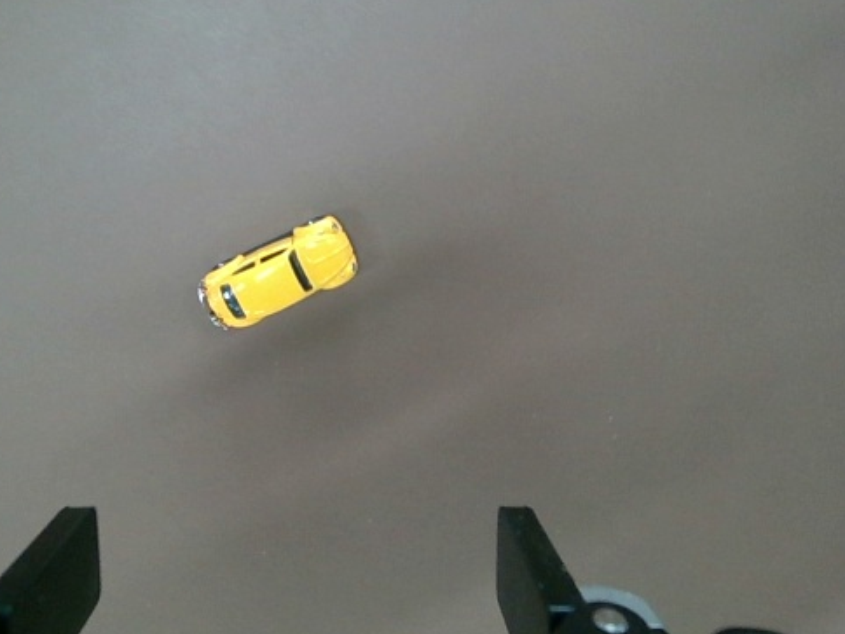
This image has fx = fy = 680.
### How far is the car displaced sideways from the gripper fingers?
0.032m to the left

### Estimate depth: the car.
0.443m

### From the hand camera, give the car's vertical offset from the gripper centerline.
0.031m up

